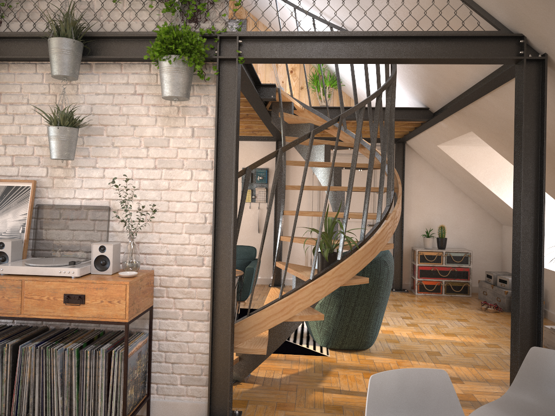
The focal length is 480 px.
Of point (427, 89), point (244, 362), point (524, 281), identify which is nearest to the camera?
point (524, 281)

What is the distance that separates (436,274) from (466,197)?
1359 mm

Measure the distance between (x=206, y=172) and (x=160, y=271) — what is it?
72 centimetres

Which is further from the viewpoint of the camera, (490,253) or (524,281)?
(490,253)

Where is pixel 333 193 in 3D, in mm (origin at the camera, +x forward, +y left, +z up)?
(4485, -524, -51)

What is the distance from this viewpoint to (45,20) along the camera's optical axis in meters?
3.28

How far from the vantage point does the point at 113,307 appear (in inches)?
108

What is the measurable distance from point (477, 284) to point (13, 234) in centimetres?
674

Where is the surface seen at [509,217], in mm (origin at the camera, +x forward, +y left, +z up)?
(6861, -3318, -427)

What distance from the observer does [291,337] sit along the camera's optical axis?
4971 mm

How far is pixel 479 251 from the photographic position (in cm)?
763

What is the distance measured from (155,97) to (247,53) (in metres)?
0.68

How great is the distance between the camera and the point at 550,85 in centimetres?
320

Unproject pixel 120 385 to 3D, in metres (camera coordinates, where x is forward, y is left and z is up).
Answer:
(2.75, 0.90, -1.14)

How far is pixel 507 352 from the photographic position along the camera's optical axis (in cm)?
467

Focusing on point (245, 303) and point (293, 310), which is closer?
point (293, 310)

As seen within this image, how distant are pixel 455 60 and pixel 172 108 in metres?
1.85

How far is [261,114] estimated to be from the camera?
5242mm

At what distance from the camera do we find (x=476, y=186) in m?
6.73

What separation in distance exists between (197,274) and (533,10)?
2.56 metres

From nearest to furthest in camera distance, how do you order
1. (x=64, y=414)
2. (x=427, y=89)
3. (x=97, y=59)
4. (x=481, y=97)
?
(x=64, y=414), (x=97, y=59), (x=481, y=97), (x=427, y=89)

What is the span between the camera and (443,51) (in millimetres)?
3034

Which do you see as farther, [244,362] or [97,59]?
[244,362]
